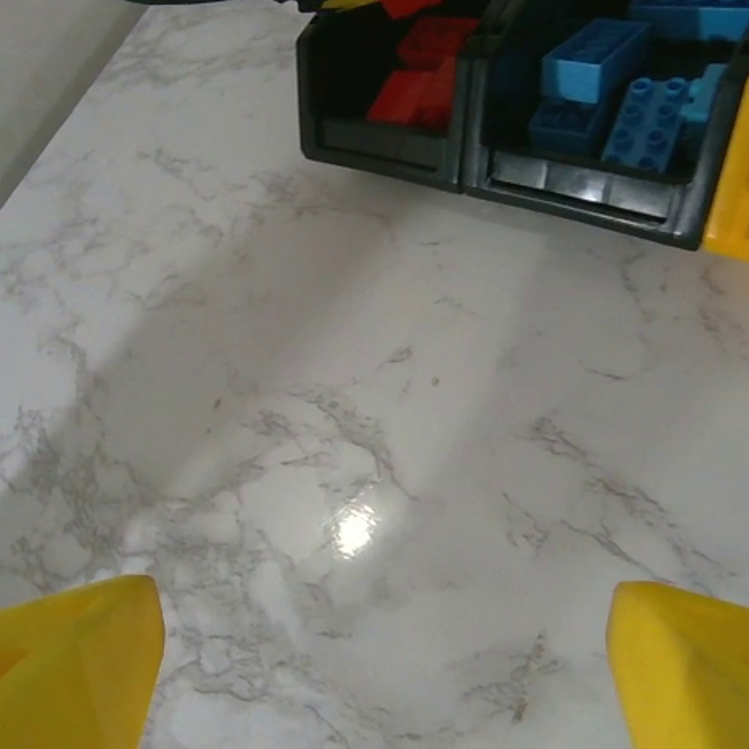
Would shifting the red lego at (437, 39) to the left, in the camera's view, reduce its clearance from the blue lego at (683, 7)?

No.

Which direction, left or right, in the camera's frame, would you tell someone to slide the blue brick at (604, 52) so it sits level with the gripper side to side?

Left.

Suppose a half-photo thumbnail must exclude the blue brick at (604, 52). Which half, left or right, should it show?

Left.

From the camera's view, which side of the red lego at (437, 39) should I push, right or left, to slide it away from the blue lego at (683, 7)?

Right.

